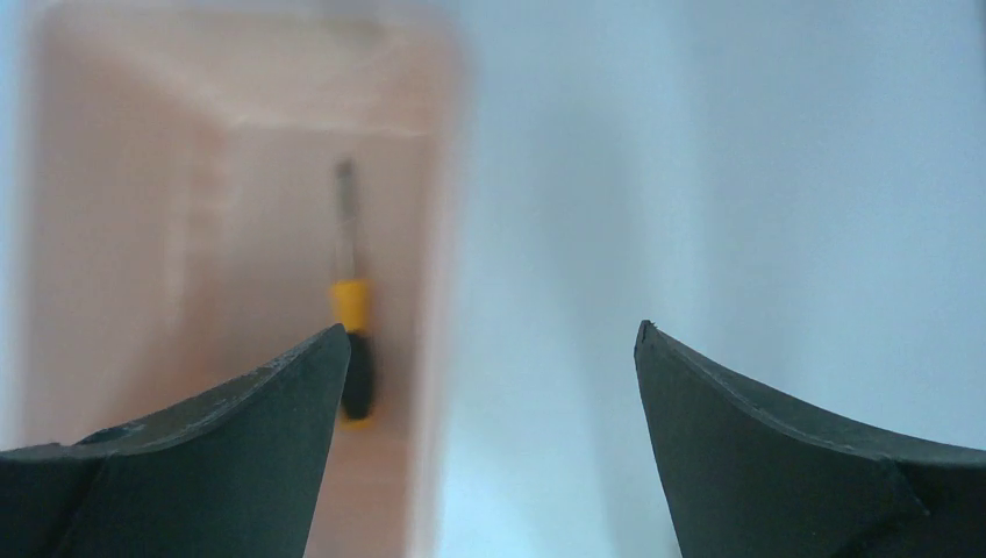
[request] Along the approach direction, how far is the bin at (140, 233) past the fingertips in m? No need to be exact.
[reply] 0.13
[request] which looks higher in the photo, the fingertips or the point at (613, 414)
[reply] the fingertips
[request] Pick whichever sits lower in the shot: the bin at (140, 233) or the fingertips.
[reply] the fingertips
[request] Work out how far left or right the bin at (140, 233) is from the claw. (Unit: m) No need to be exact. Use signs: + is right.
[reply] -0.22
